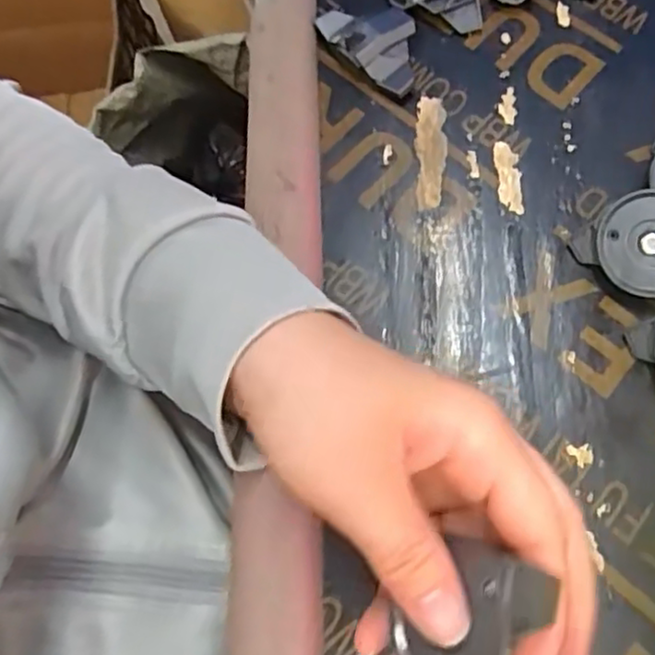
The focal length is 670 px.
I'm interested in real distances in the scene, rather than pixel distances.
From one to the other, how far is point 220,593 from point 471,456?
0.549ft

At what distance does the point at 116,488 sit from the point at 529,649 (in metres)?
0.207

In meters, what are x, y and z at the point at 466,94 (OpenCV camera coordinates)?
(0.068, -0.113, 0.305)

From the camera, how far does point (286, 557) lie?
255 millimetres

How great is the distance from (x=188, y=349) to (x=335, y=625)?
0.111 meters

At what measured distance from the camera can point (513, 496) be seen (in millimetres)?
194

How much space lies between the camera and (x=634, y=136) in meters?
0.281

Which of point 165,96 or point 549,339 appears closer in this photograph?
point 549,339

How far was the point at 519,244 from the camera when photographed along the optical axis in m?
0.279

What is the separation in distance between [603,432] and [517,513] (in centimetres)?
8.2

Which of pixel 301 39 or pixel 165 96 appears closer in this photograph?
pixel 301 39

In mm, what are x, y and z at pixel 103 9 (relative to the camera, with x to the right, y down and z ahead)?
(-310, -460, 981)

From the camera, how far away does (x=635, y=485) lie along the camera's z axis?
9.70 inches

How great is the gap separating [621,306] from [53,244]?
0.764 ft

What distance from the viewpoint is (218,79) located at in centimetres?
67.3

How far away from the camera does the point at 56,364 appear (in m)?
0.365

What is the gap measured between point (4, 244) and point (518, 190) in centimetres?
21.7

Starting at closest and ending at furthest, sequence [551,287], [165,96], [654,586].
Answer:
[654,586] < [551,287] < [165,96]

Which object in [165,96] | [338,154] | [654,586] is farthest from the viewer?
[165,96]

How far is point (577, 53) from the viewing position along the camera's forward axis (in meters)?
0.298

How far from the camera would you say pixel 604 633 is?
0.237 metres

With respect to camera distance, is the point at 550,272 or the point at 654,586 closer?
the point at 654,586

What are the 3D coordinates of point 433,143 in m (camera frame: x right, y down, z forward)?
(0.050, -0.087, 0.301)
